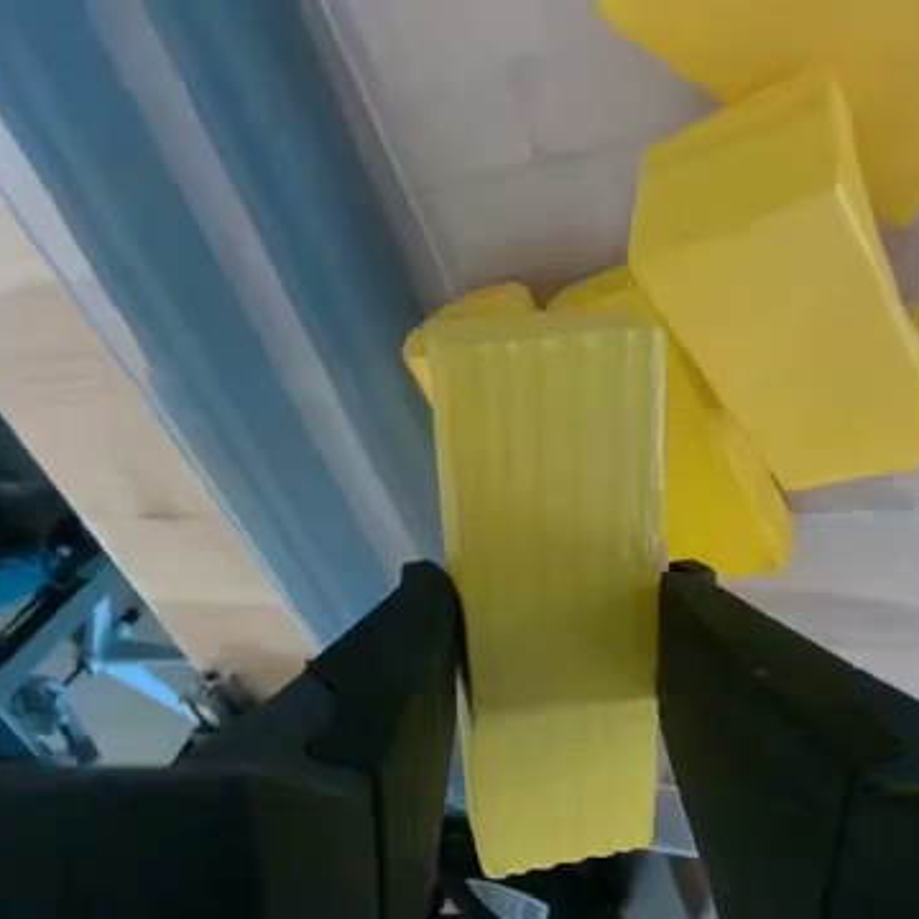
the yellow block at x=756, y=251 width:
1.2 in
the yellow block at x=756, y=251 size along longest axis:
2.3 in
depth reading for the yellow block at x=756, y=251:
4.2 in
